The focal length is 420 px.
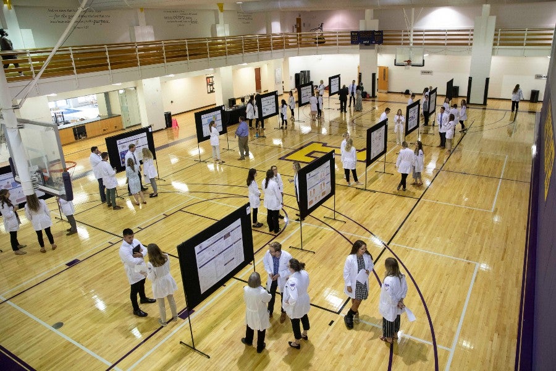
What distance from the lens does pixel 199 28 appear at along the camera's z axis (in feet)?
79.2

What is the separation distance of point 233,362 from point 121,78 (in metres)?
13.7

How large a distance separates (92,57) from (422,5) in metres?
14.7

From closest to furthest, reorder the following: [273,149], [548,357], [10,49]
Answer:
[548,357], [10,49], [273,149]

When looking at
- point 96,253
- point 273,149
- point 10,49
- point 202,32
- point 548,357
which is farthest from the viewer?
point 202,32

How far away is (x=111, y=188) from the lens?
38.9 feet

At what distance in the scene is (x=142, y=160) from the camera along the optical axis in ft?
42.8

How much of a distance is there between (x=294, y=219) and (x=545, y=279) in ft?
20.3

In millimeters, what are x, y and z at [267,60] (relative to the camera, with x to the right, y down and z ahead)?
(-657, -8028, 27016)

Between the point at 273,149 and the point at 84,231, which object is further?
the point at 273,149

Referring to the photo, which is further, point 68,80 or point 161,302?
point 68,80

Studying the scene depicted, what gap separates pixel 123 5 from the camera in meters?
16.1

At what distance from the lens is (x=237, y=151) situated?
17.3 m

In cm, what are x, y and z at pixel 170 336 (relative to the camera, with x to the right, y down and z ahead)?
(-180, 252, 700)

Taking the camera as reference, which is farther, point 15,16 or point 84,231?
point 15,16

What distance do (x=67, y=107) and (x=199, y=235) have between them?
1997 centimetres

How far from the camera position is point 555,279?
181 inches

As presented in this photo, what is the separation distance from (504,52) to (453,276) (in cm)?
1948

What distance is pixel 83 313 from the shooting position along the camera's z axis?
774cm

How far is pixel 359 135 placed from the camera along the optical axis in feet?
60.8

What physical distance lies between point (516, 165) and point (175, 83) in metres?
18.2

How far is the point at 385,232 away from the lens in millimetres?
10078

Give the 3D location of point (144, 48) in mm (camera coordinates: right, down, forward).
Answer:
(-5697, -5829, 17844)
